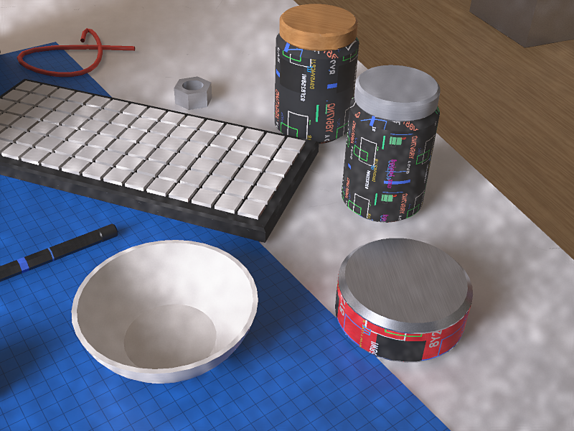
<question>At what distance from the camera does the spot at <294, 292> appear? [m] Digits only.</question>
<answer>0.471</answer>
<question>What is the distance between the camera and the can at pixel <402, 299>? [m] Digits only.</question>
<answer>0.420</answer>
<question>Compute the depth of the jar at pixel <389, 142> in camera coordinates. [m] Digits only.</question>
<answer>0.483</answer>
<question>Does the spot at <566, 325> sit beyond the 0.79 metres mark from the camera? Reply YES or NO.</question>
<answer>NO</answer>
